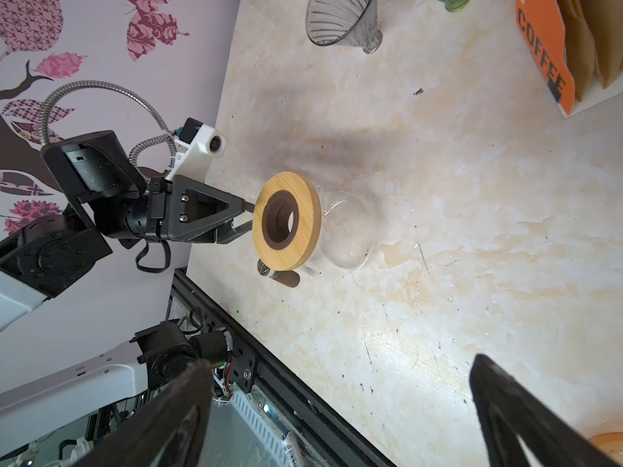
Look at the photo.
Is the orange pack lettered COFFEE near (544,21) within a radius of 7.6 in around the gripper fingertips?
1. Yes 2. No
2
